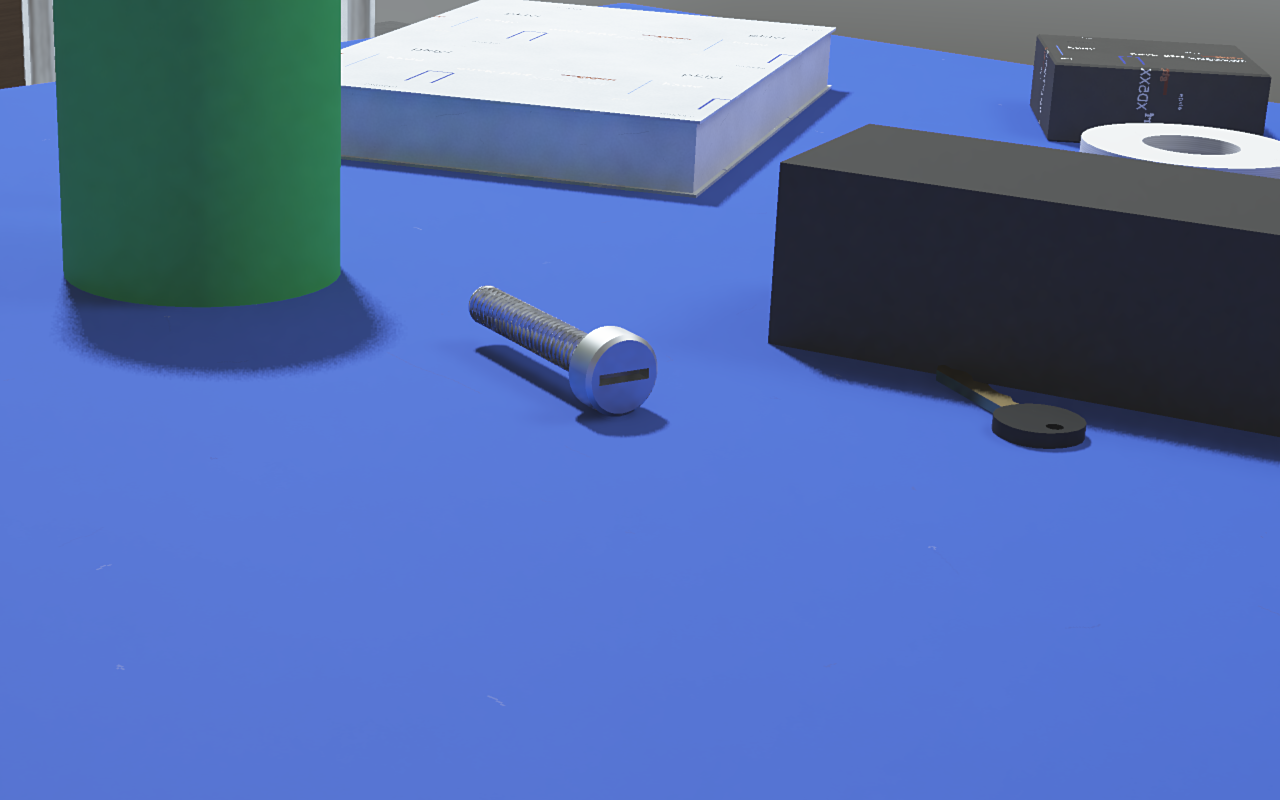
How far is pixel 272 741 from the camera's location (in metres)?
0.33

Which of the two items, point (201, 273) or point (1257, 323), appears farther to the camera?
point (201, 273)

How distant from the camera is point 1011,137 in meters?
0.81

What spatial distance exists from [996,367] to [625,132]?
21.3cm

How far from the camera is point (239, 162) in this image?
1.766 ft

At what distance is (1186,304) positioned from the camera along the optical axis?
0.49 meters

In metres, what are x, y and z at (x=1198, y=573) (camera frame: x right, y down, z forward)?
(0.106, 0.033, 0.409)

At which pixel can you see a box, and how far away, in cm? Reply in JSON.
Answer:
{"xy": [1144, 85], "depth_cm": 79.5}

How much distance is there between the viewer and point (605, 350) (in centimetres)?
47.2

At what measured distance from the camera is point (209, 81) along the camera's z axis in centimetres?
52.9

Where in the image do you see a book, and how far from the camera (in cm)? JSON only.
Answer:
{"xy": [578, 93], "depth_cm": 71.7}

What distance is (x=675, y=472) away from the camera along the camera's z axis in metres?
0.45

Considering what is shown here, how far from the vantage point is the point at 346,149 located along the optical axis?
720 mm

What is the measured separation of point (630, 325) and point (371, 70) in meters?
0.23

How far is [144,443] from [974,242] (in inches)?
7.74

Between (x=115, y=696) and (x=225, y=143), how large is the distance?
225 millimetres

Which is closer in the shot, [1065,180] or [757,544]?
[757,544]

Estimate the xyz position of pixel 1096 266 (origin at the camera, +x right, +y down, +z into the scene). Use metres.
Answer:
(0.105, -0.031, 0.497)

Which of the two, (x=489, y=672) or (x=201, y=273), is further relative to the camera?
(x=201, y=273)
